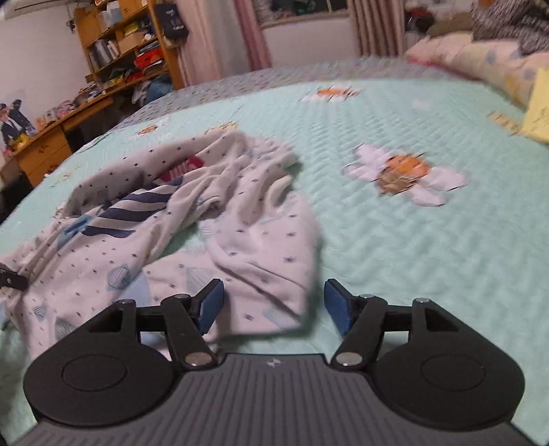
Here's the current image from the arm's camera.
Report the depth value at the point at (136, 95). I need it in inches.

About 75.8 inches.

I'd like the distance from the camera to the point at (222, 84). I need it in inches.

About 45.5 inches.

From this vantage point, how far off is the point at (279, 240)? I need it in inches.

About 7.0 inches.

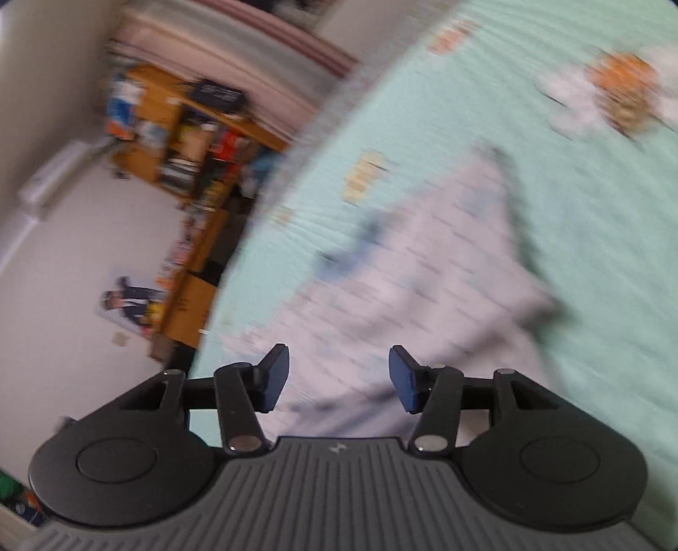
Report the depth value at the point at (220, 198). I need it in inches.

About 84.7 inches.

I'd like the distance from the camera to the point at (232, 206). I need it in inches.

About 92.8 inches.

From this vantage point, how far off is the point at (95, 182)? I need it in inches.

About 83.7 inches.

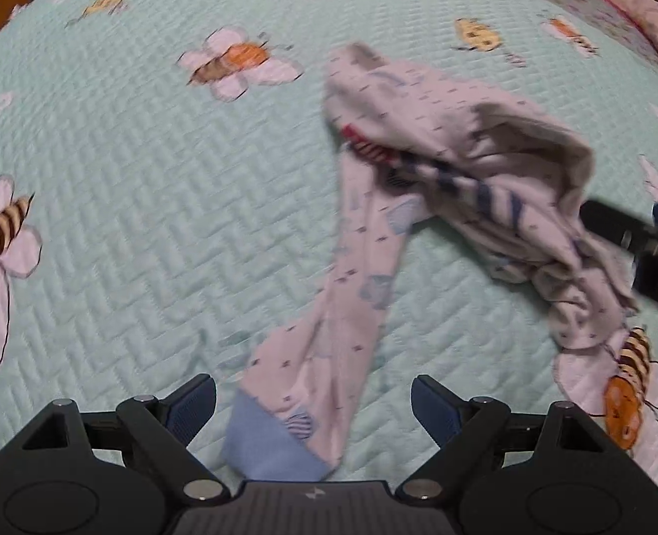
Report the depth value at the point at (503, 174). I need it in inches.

About 9.6 inches.

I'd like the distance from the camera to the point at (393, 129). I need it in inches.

About 10.1 inches.

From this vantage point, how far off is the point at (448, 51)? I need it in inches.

About 15.6 inches.

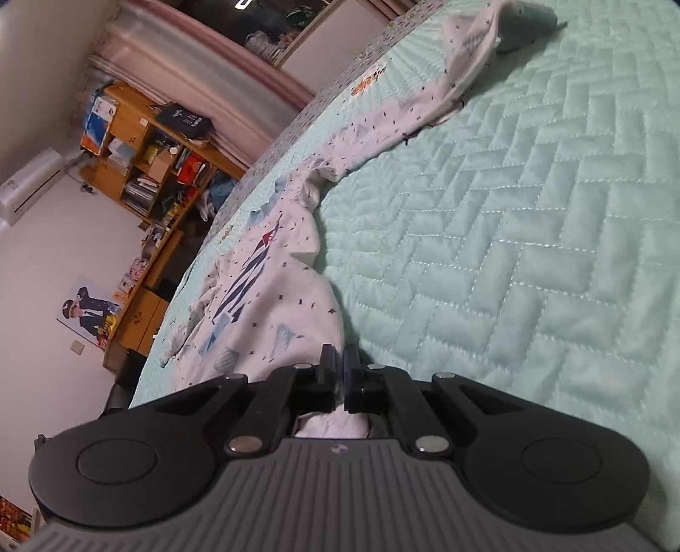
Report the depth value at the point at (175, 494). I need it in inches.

About 1.5 inches.

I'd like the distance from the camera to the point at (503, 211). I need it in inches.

About 4.7 inches.

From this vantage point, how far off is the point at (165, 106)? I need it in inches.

About 77.2 inches.

